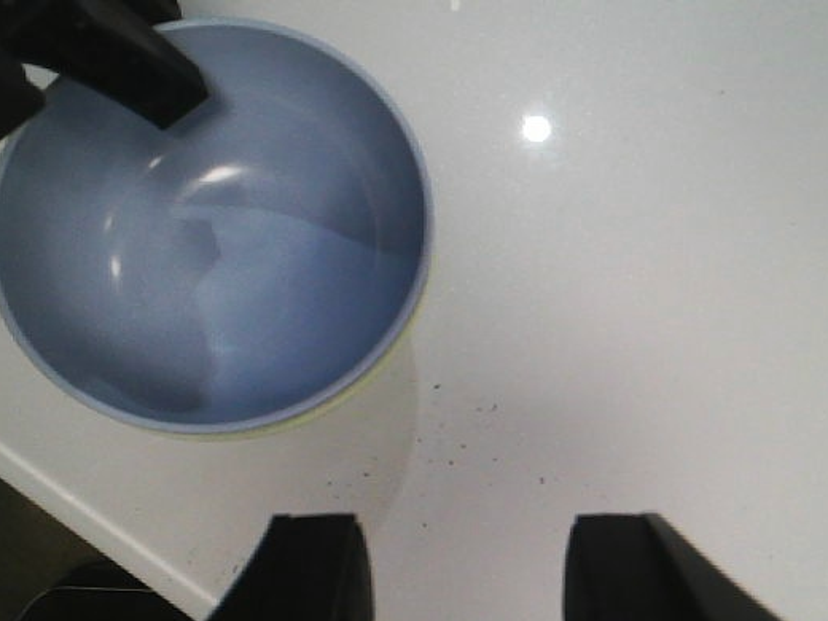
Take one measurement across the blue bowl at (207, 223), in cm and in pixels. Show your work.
Physical span ≈ 13.2 cm
Edges: (8, 324), (407, 140)
Span in the image = √((407 - 8)² + (324 - 140)²) = 439 px
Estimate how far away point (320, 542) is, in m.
0.10
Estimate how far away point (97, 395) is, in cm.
23.1
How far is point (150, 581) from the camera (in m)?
0.29
